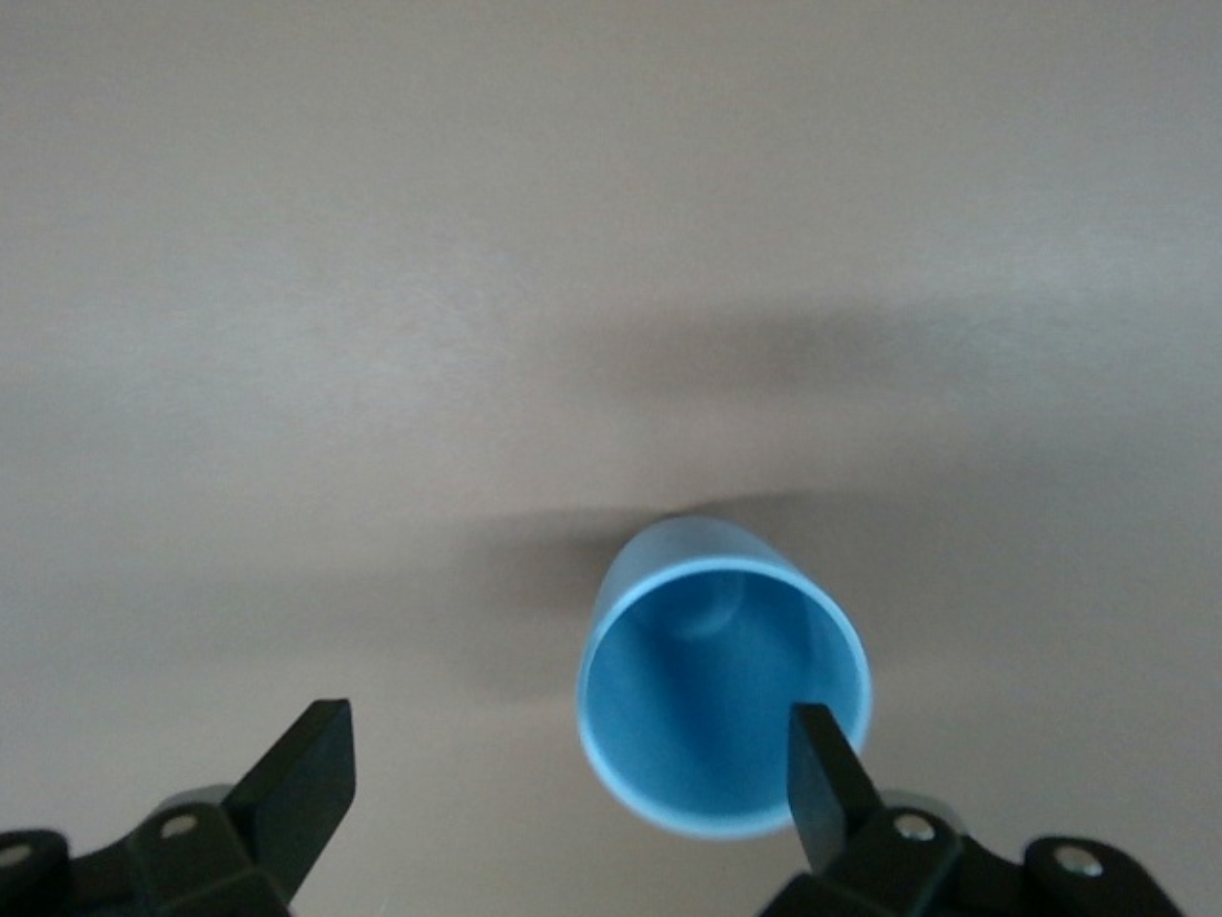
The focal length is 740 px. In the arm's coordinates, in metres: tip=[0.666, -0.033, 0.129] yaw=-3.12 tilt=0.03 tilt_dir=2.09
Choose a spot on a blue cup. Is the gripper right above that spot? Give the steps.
Blue cup: at (715, 635)
Where the gripper would land: (575, 699)
Offset right in the picture ≈ 0.050 m
Offset up in the picture ≈ -0.018 m, after correcting for the viewing angle (in raw pixels, the point is above the landing spot)
Picture right, in the arm's axes = (cos(yaw), sin(yaw)) = (cos(-3.12), sin(-3.12)) = (-1.000, -0.022)
Picture up, in the arm's axes = (-sin(yaw), cos(yaw)) = (0.022, -1.000)
Move = offset right × picture right + offset up × picture up = 0.050 × (-1.000, -0.022) + (-0.018) × (0.022, -1.000) = (-0.050, 0.017) m
Target = tip + move = (0.666, -0.033) + (-0.050, 0.017) = (0.616, -0.016) m
Distance to move = √((-0.050)² + 0.017²) = 0.053 m
Lined up (within 0.02 m)? 0.053 ≥ 0.02, so no
